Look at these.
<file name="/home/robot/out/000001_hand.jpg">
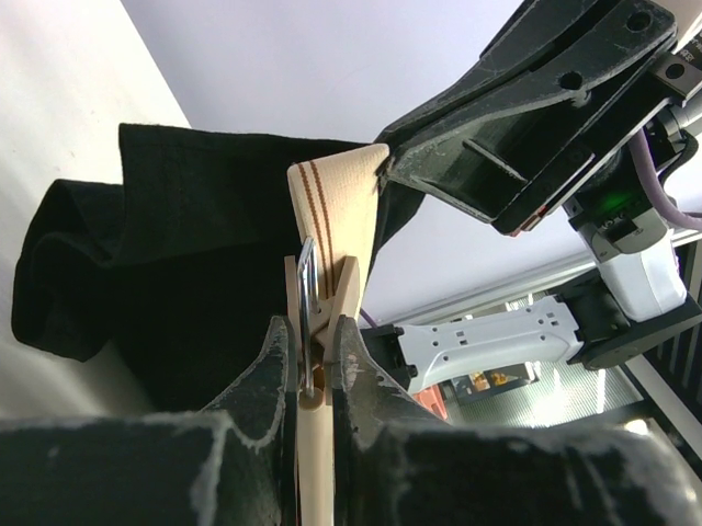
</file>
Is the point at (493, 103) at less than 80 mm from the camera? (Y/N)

N.

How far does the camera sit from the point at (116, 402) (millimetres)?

Roughly 265 mm.

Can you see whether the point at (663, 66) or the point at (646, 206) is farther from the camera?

The point at (646, 206).

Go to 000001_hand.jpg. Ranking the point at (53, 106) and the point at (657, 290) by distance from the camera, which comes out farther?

The point at (657, 290).

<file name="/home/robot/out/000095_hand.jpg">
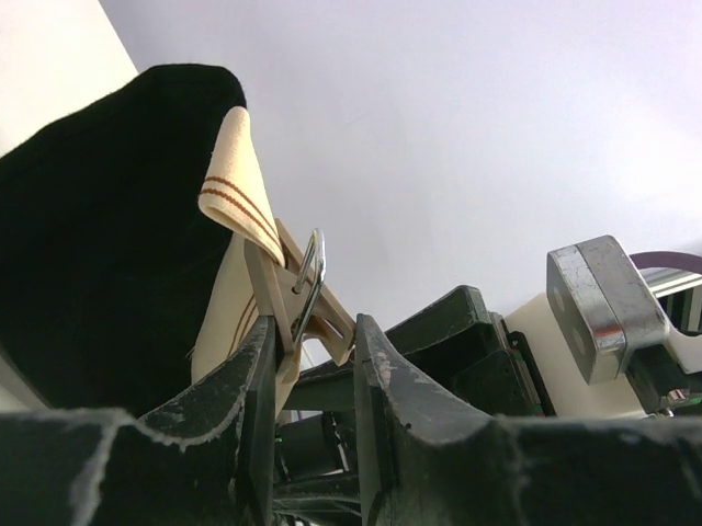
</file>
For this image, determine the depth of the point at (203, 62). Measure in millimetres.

Roughly 572 mm.

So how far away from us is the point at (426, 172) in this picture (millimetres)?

Roughly 699 mm.

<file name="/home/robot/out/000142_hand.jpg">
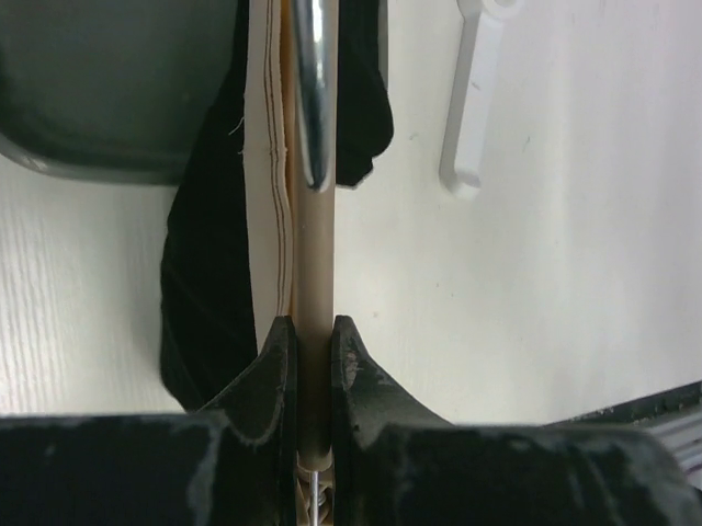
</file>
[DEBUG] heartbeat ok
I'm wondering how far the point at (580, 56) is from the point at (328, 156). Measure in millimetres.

Roughly 504 mm.

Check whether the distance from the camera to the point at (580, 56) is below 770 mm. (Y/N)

Y.

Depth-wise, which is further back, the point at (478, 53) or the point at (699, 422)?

The point at (699, 422).

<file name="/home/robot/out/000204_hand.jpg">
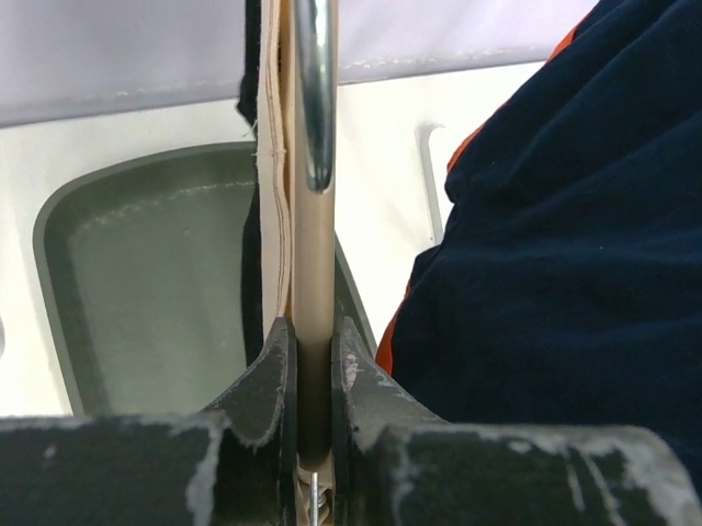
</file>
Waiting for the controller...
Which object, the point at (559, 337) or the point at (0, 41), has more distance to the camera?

The point at (0, 41).

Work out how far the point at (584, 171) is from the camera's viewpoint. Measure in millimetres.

Roughly 199 mm.

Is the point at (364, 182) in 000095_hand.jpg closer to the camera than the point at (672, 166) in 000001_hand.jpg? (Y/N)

N.

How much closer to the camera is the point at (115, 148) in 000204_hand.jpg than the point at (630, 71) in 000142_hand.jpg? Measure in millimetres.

72 mm.

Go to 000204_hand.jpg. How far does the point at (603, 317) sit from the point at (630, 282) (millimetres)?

Roughly 14 mm.

